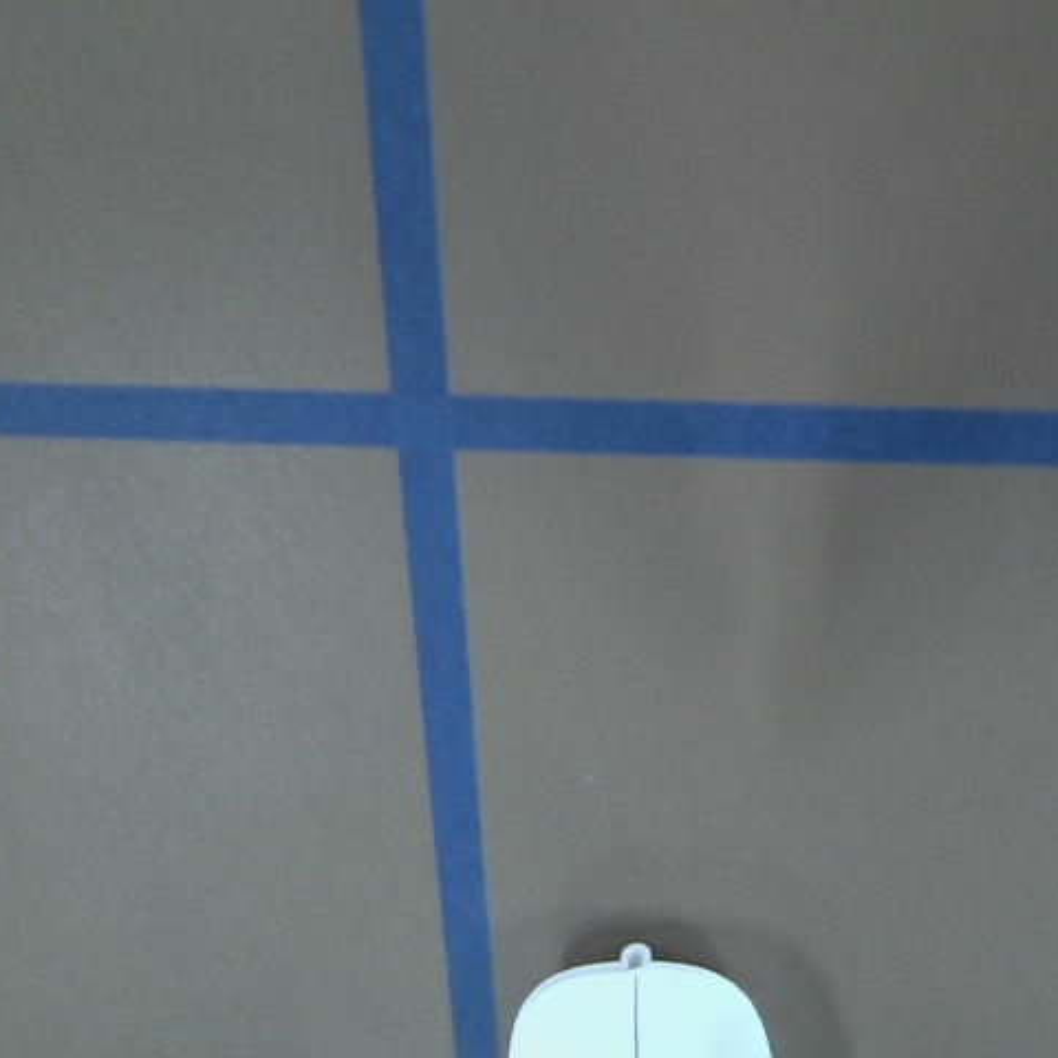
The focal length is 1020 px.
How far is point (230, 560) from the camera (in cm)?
19.3
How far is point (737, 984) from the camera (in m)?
0.223
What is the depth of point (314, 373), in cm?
17.9
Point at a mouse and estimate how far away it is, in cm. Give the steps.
Position in the image: (640, 1003)
Edge pixels: (525, 1000), (750, 1000)
Span in pixels = 750 − 525 = 225 px
Actual span ≈ 4.5 cm
Depth = focal length × actual span ÷ span in pixels = 1020 × 4.5 ÷ 225 = 20.4 cm
